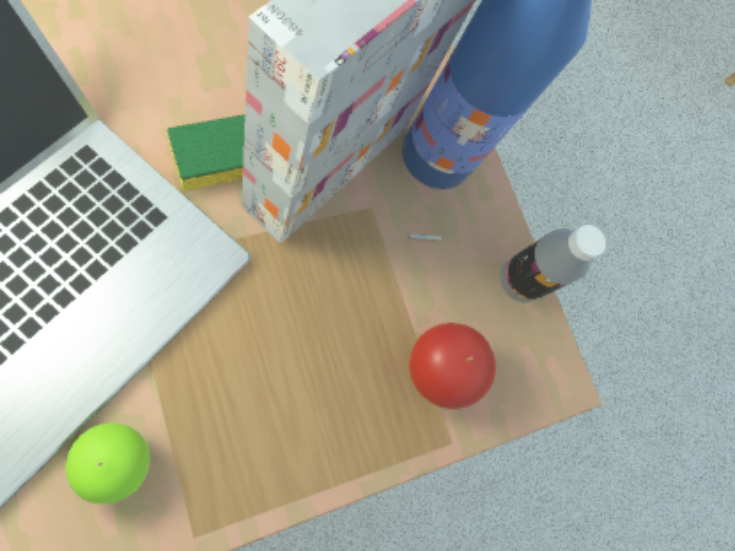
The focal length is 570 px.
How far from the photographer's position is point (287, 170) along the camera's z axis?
0.45m

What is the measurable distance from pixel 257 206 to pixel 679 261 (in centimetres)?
130.3

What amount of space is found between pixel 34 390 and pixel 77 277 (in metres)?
0.11

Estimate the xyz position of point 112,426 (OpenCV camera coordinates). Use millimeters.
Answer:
(-216, 127, 477)

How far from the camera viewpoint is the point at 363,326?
0.60 m

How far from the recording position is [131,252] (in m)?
0.55

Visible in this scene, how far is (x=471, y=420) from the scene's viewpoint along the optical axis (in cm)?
59.4

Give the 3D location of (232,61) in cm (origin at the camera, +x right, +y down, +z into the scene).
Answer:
(-15.4, -24.4, 64.9)

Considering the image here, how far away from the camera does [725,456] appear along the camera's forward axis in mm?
1369

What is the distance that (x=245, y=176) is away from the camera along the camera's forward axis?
52.9cm

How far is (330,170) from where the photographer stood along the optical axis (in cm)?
52.7

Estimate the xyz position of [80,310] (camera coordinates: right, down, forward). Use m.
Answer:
(-0.268, 0.033, 0.526)

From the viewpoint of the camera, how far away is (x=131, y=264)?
548mm

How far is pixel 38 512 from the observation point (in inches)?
19.07
